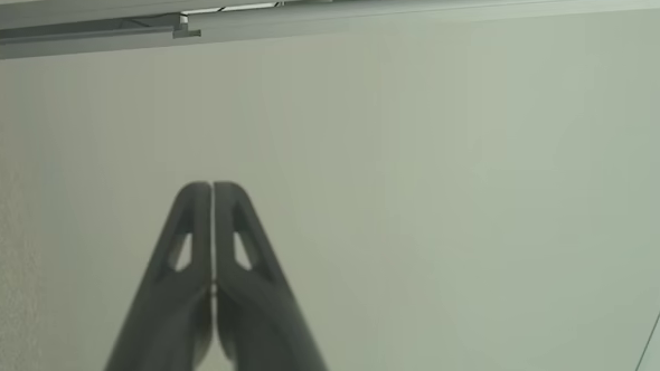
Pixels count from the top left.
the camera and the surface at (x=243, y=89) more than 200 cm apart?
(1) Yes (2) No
2

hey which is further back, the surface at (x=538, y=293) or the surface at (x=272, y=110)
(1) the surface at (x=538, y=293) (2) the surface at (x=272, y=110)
1

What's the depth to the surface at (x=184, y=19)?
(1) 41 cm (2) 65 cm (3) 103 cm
2

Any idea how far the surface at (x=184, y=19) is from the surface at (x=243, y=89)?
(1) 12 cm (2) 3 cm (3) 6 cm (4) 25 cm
1

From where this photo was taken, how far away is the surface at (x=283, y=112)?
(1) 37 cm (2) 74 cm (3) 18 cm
2

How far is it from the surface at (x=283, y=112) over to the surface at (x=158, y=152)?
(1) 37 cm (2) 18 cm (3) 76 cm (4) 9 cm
2

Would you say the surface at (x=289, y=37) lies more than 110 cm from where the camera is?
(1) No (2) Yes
1

